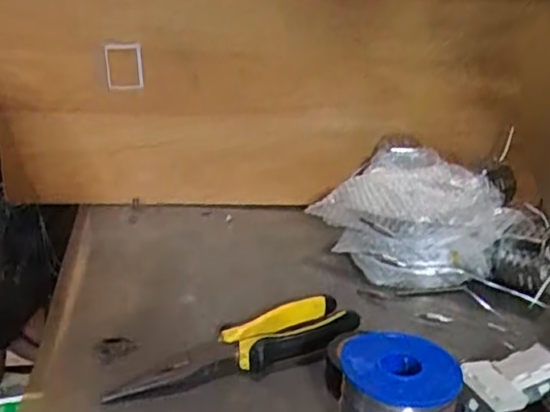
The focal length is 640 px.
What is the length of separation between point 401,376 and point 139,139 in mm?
396

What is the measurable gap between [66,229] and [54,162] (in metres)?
0.171

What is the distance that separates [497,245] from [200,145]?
1.012ft

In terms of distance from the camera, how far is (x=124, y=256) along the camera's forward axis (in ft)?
1.938

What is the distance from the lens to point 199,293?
545 mm

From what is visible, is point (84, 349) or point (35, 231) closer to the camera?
point (84, 349)

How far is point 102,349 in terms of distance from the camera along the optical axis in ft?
1.478

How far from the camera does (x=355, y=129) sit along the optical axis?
760mm

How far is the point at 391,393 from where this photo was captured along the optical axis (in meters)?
0.345

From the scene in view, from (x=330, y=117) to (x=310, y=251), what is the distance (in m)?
0.186

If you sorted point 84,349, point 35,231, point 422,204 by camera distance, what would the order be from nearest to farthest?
point 84,349 < point 422,204 < point 35,231

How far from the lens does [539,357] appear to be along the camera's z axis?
1.429 ft

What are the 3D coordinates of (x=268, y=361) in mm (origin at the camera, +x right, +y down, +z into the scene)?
(-5, 109, 451)

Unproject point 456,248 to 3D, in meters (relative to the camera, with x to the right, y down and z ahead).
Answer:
(0.162, 0.038, 0.576)

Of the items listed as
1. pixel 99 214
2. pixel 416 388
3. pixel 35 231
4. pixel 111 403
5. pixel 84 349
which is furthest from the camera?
pixel 35 231

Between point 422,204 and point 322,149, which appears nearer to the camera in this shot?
point 422,204

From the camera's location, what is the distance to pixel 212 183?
0.697 m

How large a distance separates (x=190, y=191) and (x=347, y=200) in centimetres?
19.1

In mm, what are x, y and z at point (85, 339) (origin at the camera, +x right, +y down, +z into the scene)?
(-134, 95, 452)

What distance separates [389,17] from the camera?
2.120 ft

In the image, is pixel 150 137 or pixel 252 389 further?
pixel 150 137

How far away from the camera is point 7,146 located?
2.033 ft

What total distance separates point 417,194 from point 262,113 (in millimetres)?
181
